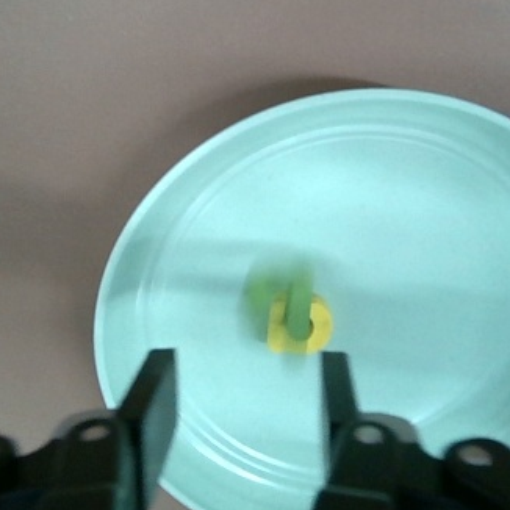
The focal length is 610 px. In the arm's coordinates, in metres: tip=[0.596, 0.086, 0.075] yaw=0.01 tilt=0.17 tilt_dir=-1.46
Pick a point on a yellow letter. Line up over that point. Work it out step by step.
Yellow letter: pixel (321, 323)
Spot straight below the gripper: (256, 268)
Gap right in the picture ≈ 0.025 m
Gap up in the picture ≈ -0.021 m
Picture right, in the arm's axes = (cos(yaw), sin(yaw)) = (cos(0.01), sin(0.01)) = (1.000, 0.010)
Picture up, in the arm's axes = (-sin(yaw), cos(yaw)) = (-0.010, 1.000)
Move = gap right × picture right + gap up × picture up = 0.025 × (1.000, 0.010) + (-0.021) × (-0.010, 1.000) = (0.025, -0.021) m
Goal = tip + move = (0.596, 0.086) + (0.025, -0.021) = (0.621, 0.065) m
Length of the move = √(0.025² + (-0.021)²) = 0.033 m
Lined up before the move (within 0.02 m)? 0.033 ≥ 0.02, so no
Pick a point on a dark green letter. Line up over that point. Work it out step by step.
Dark green letter: pixel (268, 299)
Spot straight below the gripper: (256, 268)
Gap right in the picture ≈ 0.004 m
Gap up in the picture ≈ -0.014 m
Picture right, in the arm's axes = (cos(yaw), sin(yaw)) = (cos(0.01), sin(0.01)) = (1.000, 0.010)
Picture up, in the arm's axes = (-sin(yaw), cos(yaw)) = (-0.010, 1.000)
Move = gap right × picture right + gap up × picture up = 0.004 × (1.000, 0.010) + (-0.014) × (-0.010, 1.000) = (0.004, -0.014) m
Goal = tip + move = (0.596, 0.086) + (0.004, -0.014) = (0.600, 0.072) m
Length of the move = √(0.004² + (-0.014)²) = 0.015 m
Lined up before the move (within 0.02 m)? 0.015 < 0.02, so yes
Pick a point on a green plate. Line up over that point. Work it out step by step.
Green plate: pixel (490, 243)
Spot straight below the gripper: (256, 268)
Gap right in the picture ≈ 0.090 m
Gap up in the picture ≈ 0.008 m
Picture right, in the arm's axes = (cos(yaw), sin(yaw)) = (cos(0.01), sin(0.01)) = (1.000, 0.010)
Picture up, in the arm's axes = (-sin(yaw), cos(yaw)) = (-0.010, 1.000)
Move = gap right × picture right + gap up × picture up = 0.090 × (1.000, 0.010) + 0.008 × (-0.010, 1.000) = (0.090, 0.009) m
Goal = tip + move = (0.596, 0.086) + (0.090, 0.009) = (0.686, 0.095) m
Length of the move = √(0.090² + 0.009²) = 0.090 m
Lined up before the move (within 0.02 m)? 0.090 ≥ 0.02, so no
